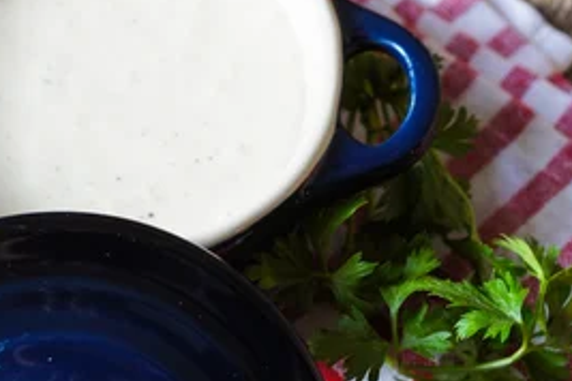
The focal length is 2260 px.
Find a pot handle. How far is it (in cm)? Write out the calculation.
Pixel: (414, 125)
Endpoints: (354, 193), (397, 24)
Span in the image = sqrt((397 - 354)^2 + (193 - 24)^2) = 174 px
True span: about 3.7 cm
Distance from the camera = focal length * true span / span in the image = 2260 * 3.7 / 174 = 48.1 cm
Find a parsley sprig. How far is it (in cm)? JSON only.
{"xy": [433, 302], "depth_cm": 50.6}
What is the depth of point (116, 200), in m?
0.477
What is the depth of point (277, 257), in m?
0.486
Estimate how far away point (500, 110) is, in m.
0.540
